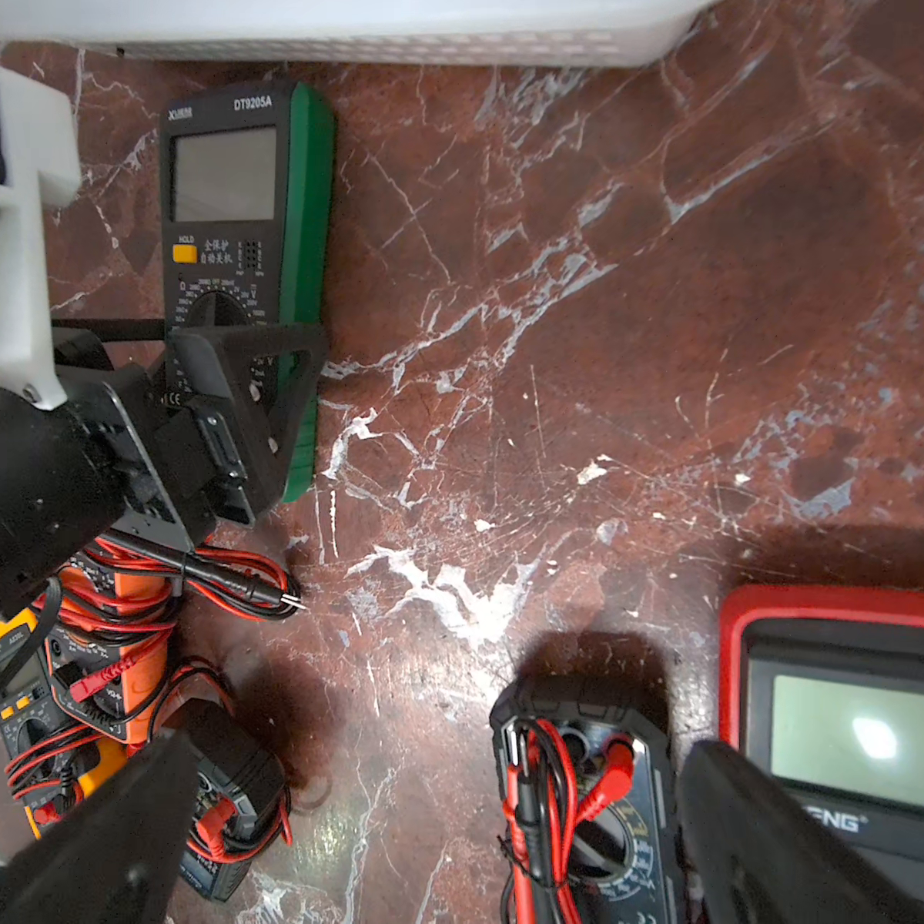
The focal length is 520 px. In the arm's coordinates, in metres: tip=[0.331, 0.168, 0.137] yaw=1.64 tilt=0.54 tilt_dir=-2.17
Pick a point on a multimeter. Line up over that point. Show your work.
Multimeter: at (244, 202)
Where the gripper would land: (573, 556)
Offset right in the image ≈ -0.142 m
Offset up in the image ≈ 0.138 m
Image right, in the arm's axes = (cos(yaw), sin(yaw)) = (cos(1.64), sin(1.64)) = (-0.069, 0.998)
Image up, in the arm's axes = (-sin(yaw), cos(yaw)) = (-0.998, -0.069)
Move = offset right × image right + offset up × image up = -0.142 × (-0.069, 0.998) + 0.138 × (-0.998, -0.069) = (-0.128, -0.151) m
New position = tip + move = (0.331, 0.168) + (-0.128, -0.151) = (0.203, 0.017) m
Length of the move = √((-0.128)² + (-0.151)²) = 0.198 m
Lined up already (within 0.02 m)? 0.198 ≥ 0.02, so no
